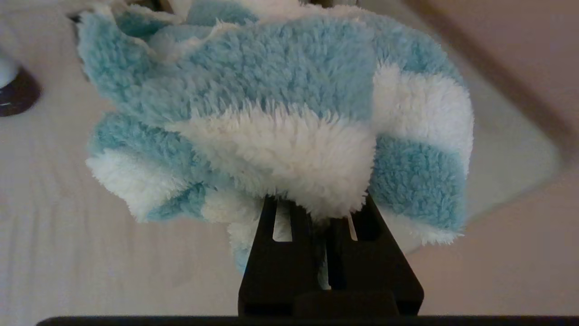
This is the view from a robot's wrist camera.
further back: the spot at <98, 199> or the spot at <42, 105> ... the spot at <42, 105>
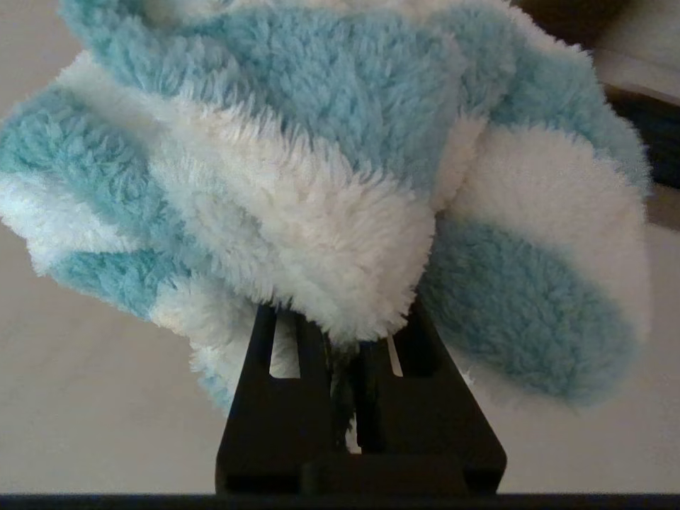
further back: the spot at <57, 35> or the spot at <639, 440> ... the spot at <57, 35>
